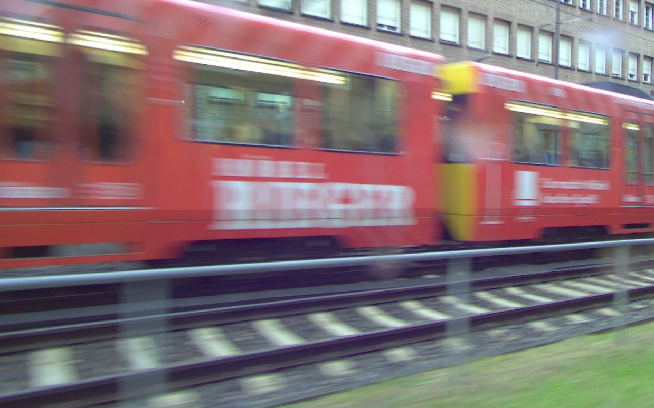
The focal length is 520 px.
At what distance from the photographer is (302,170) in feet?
23.1

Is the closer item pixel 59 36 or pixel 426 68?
pixel 59 36

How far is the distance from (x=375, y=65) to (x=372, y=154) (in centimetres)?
125

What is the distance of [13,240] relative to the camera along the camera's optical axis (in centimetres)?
555

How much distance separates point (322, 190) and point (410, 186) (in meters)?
1.54

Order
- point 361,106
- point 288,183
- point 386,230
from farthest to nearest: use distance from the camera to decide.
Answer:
point 361,106
point 386,230
point 288,183

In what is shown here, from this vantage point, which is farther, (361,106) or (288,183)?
(361,106)

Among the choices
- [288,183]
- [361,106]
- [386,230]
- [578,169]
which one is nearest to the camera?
[288,183]

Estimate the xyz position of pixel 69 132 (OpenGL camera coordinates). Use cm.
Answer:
(-267, 73, -571)

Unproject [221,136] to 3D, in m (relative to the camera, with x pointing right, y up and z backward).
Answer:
(-1.27, 0.80, -6.50)

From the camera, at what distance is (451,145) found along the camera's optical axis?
8.32m

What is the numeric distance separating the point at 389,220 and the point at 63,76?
14.8 feet

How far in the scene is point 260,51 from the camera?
22.0 feet

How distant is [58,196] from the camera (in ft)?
18.6

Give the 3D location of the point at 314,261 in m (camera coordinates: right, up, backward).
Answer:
(-0.17, -0.80, -7.66)

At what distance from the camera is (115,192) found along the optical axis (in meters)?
5.96

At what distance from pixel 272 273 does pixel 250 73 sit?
136 inches

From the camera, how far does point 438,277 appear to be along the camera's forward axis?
8.14m

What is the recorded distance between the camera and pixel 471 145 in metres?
9.17

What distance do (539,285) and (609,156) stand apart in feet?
15.3

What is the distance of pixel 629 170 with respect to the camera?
1098 centimetres

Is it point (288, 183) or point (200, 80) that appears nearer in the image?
point (200, 80)

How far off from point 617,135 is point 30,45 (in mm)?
10907
